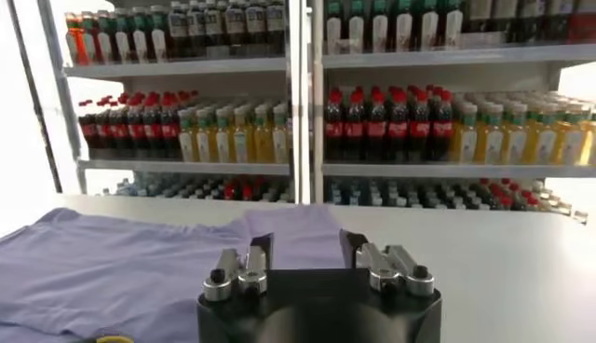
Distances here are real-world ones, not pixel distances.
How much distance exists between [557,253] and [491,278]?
0.119 m

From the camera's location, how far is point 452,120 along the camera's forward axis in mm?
1000

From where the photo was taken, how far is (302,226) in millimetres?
488

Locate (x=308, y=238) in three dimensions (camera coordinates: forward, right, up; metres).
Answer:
(0.452, 0.011, -0.092)

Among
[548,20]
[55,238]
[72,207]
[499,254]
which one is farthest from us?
[548,20]

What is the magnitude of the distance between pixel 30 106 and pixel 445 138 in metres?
2.474

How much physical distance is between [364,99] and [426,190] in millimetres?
434

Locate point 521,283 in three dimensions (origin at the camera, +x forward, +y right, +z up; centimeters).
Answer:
(34.4, 24.7, -12.2)

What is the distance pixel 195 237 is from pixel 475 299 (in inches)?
14.65

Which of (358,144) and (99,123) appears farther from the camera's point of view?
(99,123)

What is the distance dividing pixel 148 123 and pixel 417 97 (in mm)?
983

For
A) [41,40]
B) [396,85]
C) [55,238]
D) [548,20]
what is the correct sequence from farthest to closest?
[41,40]
[396,85]
[548,20]
[55,238]

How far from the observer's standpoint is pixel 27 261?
41.5cm

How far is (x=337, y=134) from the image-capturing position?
1.060 meters

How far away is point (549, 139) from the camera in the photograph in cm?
94.2

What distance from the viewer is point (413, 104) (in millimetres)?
1016

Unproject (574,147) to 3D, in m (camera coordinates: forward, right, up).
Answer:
(0.939, 0.836, 0.084)

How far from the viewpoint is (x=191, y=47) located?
44.39 inches

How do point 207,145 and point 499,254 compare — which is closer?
point 499,254

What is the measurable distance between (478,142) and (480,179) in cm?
27.0

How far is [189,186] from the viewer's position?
1.351 meters

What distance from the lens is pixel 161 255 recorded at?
420 mm

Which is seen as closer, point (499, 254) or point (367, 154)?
point (499, 254)
